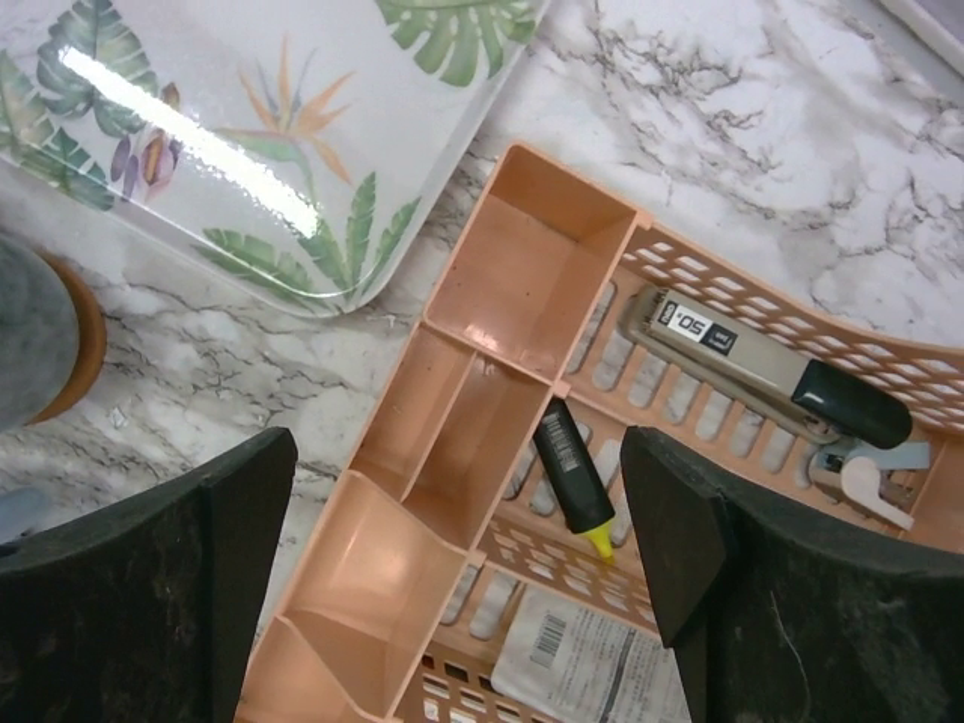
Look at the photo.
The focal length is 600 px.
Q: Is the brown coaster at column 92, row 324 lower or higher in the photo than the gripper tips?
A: Higher
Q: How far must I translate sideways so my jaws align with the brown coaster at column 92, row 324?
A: Left by 19cm
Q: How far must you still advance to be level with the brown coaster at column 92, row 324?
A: 13cm
